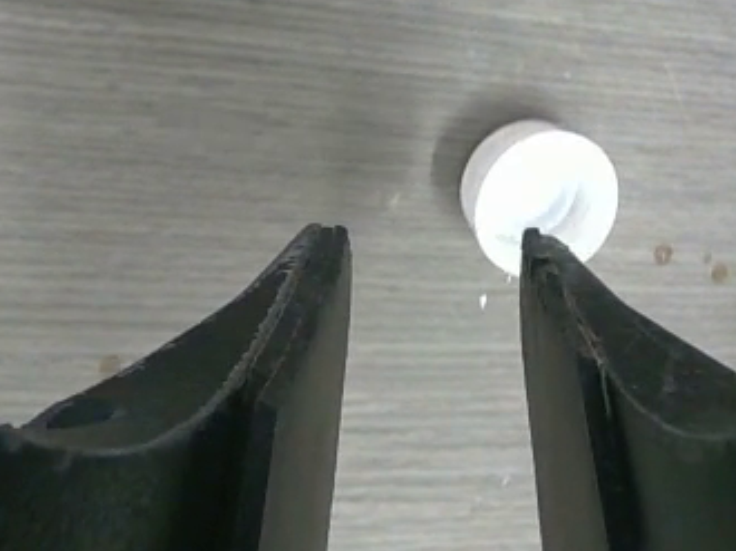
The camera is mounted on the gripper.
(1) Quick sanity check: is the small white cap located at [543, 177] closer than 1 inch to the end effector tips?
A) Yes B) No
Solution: B)
